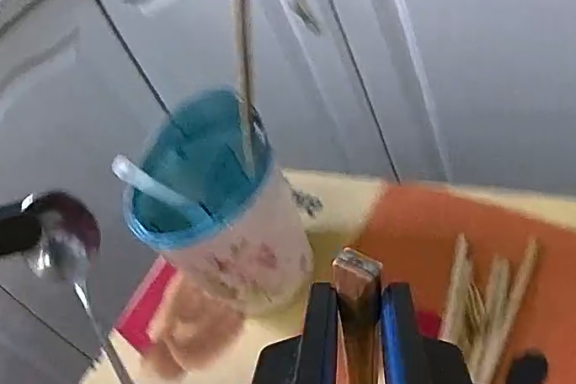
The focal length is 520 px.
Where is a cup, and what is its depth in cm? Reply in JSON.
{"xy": [247, 253], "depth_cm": 35.0}
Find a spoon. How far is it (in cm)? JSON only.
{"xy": [69, 245], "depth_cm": 22.5}
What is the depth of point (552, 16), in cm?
53.1
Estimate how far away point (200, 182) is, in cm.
40.6
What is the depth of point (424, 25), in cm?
61.3
